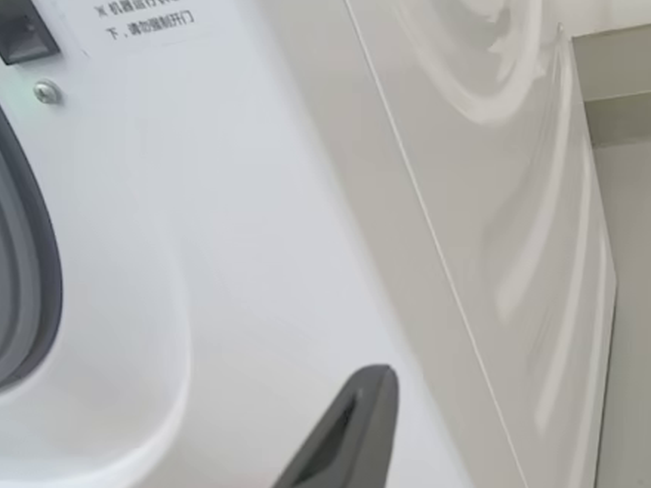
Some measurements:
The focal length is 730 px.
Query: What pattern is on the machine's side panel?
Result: It has raised, curving wave-like shapes.
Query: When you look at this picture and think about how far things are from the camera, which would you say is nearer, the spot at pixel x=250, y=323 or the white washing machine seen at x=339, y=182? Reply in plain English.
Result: The white washing machine seen at x=339, y=182, by the look of it.
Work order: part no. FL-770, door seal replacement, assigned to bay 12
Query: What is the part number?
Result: FL-770
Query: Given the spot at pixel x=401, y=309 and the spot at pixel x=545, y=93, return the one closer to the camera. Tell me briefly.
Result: Should be the spot at pixel x=401, y=309.
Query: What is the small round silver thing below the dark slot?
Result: A screw
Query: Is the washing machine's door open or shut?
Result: Open
